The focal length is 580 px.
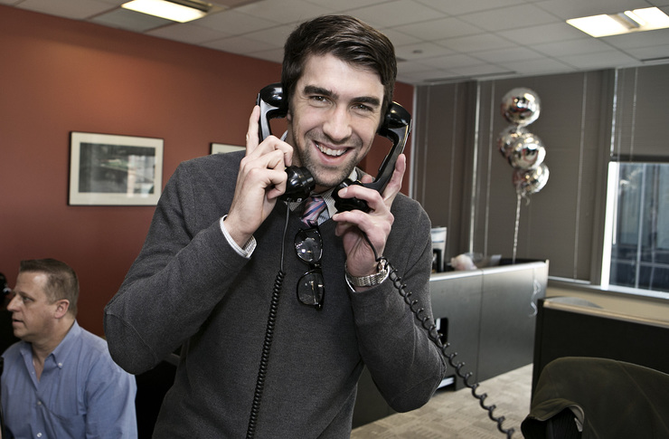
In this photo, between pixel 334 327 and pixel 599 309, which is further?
pixel 599 309

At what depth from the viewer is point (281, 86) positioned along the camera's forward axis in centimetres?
116

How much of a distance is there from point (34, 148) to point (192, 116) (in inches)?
61.9

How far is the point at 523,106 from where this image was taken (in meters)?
5.70

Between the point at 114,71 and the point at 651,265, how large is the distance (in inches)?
230

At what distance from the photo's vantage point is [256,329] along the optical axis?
3.41 ft

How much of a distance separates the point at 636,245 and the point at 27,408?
6127mm

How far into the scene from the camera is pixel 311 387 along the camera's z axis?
1.05m

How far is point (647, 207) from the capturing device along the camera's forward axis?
630 centimetres

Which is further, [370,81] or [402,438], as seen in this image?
[402,438]

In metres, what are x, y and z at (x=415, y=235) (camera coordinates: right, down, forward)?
(0.17, 0.03, 1.19)

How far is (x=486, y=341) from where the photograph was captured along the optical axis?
4.96m

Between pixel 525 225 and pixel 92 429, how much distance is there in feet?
19.5

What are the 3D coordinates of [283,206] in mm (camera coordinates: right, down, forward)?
(-100, -25, 1141)

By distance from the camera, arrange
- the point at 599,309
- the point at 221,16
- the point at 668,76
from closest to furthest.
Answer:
the point at 599,309
the point at 221,16
the point at 668,76

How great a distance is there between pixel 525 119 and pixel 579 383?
4757mm

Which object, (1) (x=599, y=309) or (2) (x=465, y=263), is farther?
(2) (x=465, y=263)

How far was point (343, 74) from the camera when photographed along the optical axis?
1.05 meters

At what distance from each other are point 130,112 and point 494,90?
4.45 m

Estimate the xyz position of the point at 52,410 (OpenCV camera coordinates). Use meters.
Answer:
(-1.05, 0.71, 2.16)

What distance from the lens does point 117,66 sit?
545 centimetres

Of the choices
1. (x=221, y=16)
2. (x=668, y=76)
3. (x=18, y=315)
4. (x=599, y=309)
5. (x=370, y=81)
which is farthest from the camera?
(x=668, y=76)

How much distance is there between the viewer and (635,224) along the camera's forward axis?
20.9 ft
